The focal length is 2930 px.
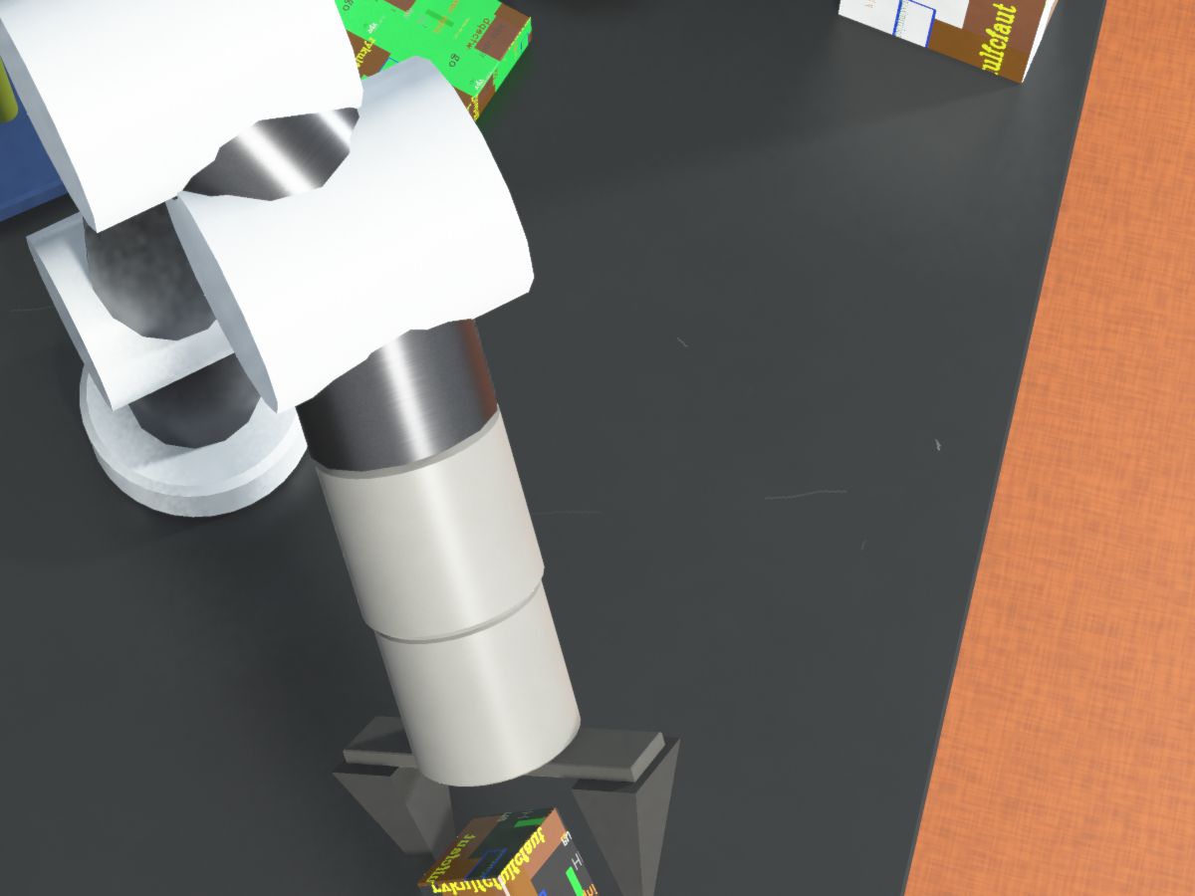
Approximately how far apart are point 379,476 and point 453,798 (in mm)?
448

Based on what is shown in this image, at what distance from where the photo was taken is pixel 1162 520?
225.3 centimetres

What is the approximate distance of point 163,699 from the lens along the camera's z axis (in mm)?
1388

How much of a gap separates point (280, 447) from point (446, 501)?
457mm

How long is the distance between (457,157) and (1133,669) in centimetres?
139.1

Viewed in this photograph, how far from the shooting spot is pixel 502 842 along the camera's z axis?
3.451 ft

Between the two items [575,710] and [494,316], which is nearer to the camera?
[575,710]

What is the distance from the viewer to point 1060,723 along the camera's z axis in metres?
2.190

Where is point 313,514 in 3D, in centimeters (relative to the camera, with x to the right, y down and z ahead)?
(-13.8, 3.2, 142.4)

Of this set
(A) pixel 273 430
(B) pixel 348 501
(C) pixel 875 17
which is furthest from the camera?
(C) pixel 875 17

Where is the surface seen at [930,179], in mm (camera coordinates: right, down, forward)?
(170, -137, 1498)

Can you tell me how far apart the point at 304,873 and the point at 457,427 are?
463 mm

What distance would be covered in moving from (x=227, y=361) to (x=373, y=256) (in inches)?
17.13

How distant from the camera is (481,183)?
917 mm

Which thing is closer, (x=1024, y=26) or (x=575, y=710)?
(x=575, y=710)

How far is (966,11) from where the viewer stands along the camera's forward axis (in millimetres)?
1480

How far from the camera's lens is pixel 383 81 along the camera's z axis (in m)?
0.934

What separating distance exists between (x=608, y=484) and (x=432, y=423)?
0.491 metres

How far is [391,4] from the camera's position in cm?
150.5

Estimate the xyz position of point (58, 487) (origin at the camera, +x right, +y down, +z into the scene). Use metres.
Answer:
(-0.263, 0.019, 1.428)

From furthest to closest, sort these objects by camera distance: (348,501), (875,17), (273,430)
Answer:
(875,17) → (273,430) → (348,501)

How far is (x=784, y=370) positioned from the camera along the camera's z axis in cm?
145.6
